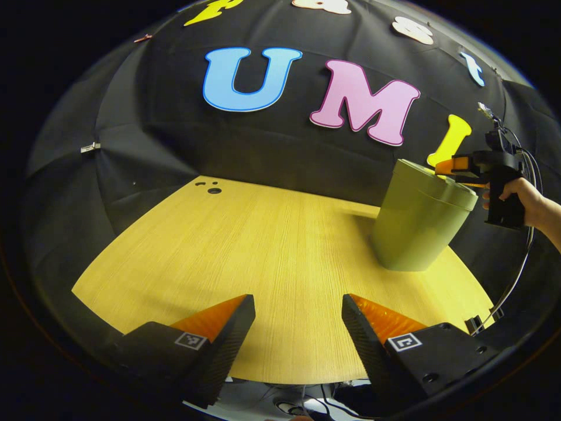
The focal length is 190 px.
the spot at (319, 167) distance to camera (cm): 68.2
nearest to cam (the spot at (229, 138)|the spot at (301, 306)): spot at (301, 306)
depth separation the spot at (447, 192) to the spot at (342, 259) (cm): 19.0
the spot at (365, 149) distance from lens (cm): 59.2
range to the spot at (243, 139) (cm): 63.8
